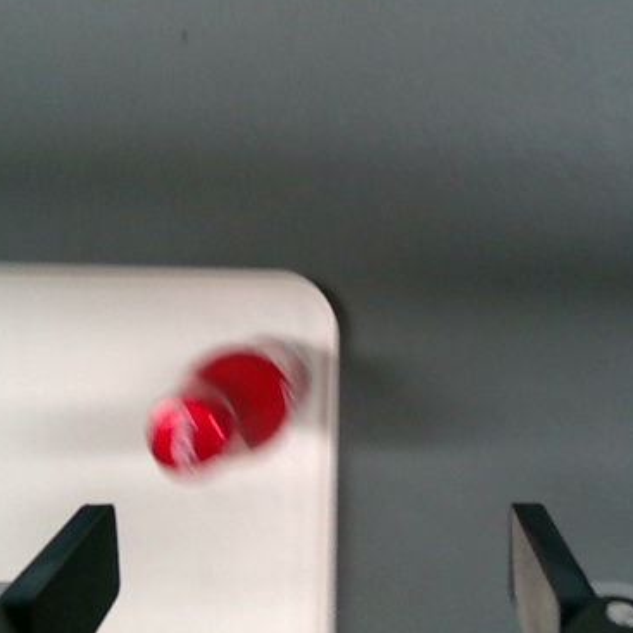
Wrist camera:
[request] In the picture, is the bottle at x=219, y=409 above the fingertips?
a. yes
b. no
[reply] a.
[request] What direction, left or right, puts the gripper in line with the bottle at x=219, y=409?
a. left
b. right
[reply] a.
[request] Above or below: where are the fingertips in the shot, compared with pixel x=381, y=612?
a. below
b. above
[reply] b.
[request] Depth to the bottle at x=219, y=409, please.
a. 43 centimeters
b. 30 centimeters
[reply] b.
